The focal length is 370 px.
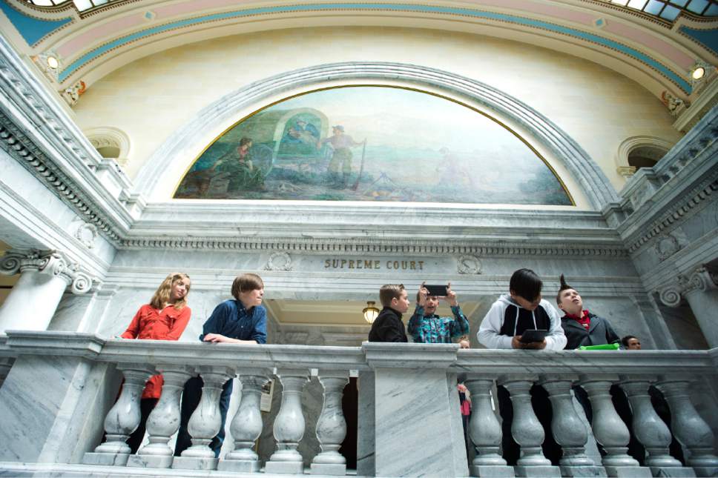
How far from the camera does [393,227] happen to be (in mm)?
6070

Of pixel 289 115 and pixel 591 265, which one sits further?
pixel 289 115

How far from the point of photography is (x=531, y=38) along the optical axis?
10125 mm

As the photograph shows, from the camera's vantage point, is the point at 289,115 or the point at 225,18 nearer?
the point at 289,115

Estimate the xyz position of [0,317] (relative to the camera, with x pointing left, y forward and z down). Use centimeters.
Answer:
(452, 471, 99)

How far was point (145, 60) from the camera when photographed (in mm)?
9719

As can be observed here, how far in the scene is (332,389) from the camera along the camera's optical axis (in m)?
2.02

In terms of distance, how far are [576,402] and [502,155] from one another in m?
5.04

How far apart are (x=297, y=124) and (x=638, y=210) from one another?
653cm

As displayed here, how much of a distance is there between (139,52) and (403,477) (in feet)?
37.7

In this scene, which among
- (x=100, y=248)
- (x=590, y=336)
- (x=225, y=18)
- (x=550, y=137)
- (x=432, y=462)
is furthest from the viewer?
(x=225, y=18)

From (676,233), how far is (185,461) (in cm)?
638

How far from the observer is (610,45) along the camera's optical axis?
9.41 meters

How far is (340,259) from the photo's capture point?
618cm

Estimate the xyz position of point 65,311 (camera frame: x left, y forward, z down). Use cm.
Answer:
(445, 567, 110)

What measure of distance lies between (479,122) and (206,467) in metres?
8.31

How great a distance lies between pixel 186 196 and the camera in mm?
7109

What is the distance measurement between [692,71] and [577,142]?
2940 mm

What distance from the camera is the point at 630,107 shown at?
8.66 meters

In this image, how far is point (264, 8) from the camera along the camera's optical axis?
10234 millimetres

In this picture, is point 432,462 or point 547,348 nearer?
point 432,462

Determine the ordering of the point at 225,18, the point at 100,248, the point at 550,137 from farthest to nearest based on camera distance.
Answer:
1. the point at 225,18
2. the point at 550,137
3. the point at 100,248

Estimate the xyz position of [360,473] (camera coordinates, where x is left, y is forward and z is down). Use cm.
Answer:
(-1, 184, 116)
